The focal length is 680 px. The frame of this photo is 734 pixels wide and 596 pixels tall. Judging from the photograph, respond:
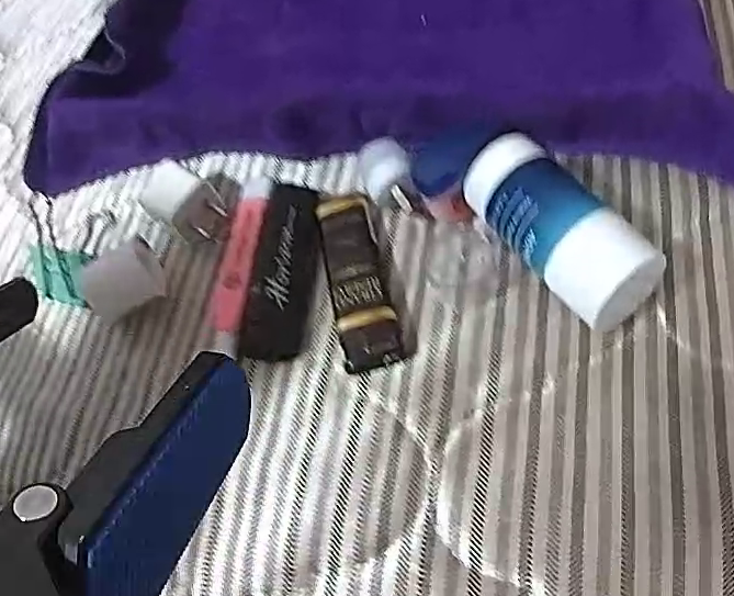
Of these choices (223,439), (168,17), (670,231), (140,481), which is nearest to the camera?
(140,481)

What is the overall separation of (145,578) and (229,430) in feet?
0.105

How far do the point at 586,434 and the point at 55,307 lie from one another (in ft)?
0.833

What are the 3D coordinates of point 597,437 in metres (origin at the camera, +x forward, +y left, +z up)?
(0.218, -0.076, -0.049)

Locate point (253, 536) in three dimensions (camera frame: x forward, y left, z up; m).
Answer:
(0.236, 0.045, -0.087)

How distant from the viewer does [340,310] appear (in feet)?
0.852

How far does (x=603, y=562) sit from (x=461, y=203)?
0.145 metres

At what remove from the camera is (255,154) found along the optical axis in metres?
0.323

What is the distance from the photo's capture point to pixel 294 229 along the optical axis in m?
0.284

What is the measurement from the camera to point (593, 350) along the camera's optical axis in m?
0.232

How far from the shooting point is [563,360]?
234 millimetres

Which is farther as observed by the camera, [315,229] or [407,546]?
[315,229]

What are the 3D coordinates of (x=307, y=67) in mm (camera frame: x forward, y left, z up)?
(340, 34, 118)

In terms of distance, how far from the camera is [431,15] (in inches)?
13.19

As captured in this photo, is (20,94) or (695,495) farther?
(20,94)

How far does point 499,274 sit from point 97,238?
0.679 feet

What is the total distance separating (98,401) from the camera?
28.4cm

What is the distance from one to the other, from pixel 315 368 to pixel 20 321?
0.120 m

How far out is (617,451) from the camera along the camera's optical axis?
0.213 meters

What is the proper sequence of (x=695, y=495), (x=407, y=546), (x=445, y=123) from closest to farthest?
(x=695, y=495) < (x=407, y=546) < (x=445, y=123)

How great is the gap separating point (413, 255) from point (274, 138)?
0.087m

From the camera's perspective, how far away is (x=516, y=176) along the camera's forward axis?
237 mm

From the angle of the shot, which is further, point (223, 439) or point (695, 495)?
point (695, 495)
